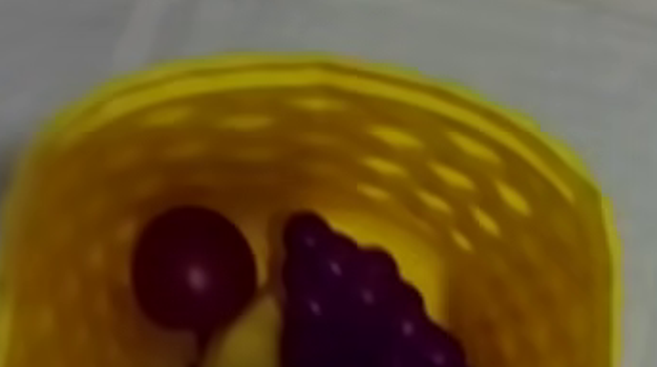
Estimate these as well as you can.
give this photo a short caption fruit in a yellow basket
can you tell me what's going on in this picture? a yellow basket with holes in its side sits on a pale grey surface, holding a round dark red item, a bunch of purple grapes and something yellowish.
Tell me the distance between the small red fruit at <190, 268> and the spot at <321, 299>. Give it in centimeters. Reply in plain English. Somewhere around 5.9 centimetres.
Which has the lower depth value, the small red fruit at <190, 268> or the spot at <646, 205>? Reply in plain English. That would be the small red fruit at <190, 268>.
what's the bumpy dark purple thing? a bunch of grapes, maybe toy ones
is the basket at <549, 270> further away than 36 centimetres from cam no
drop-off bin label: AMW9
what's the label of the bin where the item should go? it should go in the bin labelled AMW9.
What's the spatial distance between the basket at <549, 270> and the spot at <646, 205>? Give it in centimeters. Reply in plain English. 12.8 centimetres
